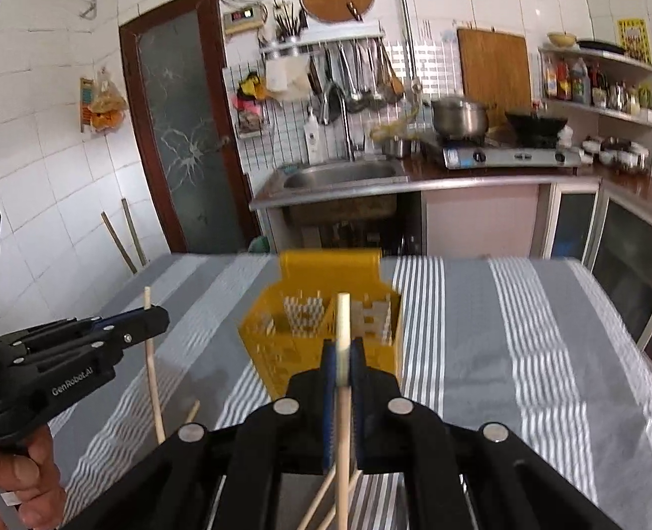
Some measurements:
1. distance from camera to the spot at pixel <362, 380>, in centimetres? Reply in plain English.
From the viewpoint of this photo, the spot at pixel <362, 380> is 9.2 cm away.
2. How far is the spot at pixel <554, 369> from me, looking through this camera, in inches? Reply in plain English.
The spot at pixel <554, 369> has a depth from the camera of 11.7 in.
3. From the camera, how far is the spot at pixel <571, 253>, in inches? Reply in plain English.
The range from the camera to the spot at pixel <571, 253> is 45.1 in.
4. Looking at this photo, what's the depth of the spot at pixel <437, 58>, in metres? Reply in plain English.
In camera coordinates, the spot at pixel <437, 58> has a depth of 1.245 m.
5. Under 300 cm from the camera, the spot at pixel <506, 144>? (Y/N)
Y
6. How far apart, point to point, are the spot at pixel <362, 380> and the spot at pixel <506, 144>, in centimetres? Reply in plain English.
From the spot at pixel <362, 380> to the spot at pixel <506, 144> it is 139.8 cm.
